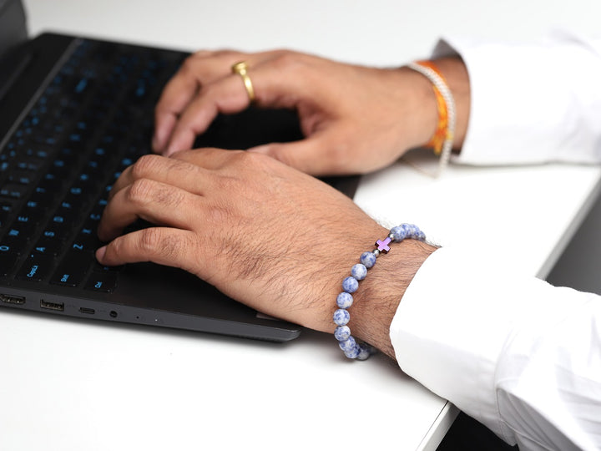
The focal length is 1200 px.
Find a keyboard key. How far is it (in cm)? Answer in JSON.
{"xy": [73, 268], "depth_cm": 59.4}
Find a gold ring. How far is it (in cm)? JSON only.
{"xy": [245, 78], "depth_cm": 68.7}
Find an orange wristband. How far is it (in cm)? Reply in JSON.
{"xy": [441, 113], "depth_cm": 70.6}
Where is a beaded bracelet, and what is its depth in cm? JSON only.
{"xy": [353, 286], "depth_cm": 57.5}
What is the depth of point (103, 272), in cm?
59.5
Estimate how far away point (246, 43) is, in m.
0.816
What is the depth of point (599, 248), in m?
0.796
